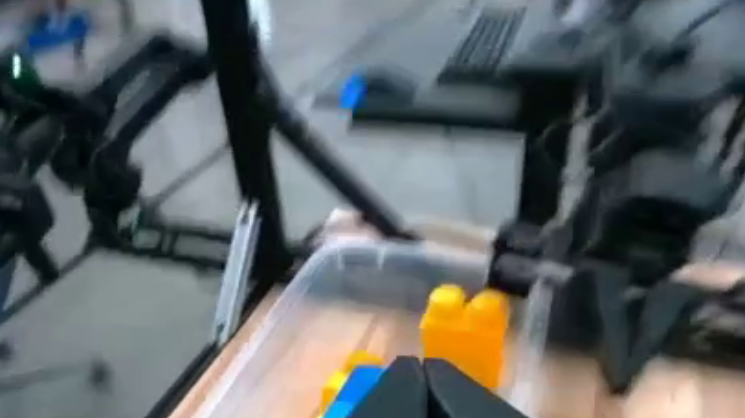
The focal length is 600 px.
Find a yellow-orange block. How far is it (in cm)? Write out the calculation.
Pixel: (463, 323)
Edges: (421, 330), (503, 341)
Apparent span = sqrt((503 - 421)**2 + (341 - 330)**2) = 83 px
True span ~ 6.3 cm
Depth = focal length * true span / apparent span = 600 * 6.3 / 83 = 45.5 cm
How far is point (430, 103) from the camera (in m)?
0.979
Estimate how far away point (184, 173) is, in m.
2.895
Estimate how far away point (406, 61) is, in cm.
111.9
